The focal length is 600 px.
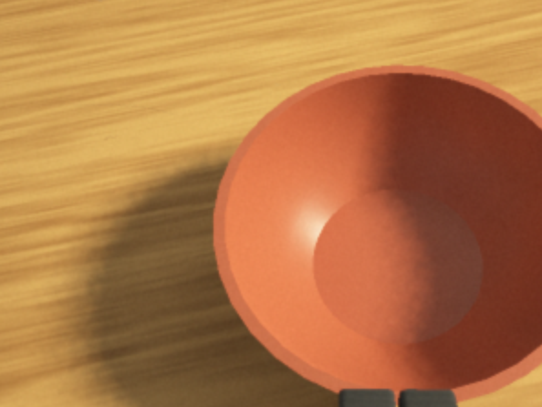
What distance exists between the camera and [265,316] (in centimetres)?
15.0

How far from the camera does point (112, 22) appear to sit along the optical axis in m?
0.25

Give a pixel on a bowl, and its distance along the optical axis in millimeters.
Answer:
[407,232], 180 millimeters

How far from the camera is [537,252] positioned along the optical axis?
6.24 inches

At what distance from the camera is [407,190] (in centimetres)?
18.8

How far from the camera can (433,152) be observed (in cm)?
18.3

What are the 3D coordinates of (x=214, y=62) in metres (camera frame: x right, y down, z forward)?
(-0.021, -0.053, 0.230)

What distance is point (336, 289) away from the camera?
0.17 m

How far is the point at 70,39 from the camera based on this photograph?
24.5 centimetres

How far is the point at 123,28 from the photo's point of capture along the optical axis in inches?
9.65
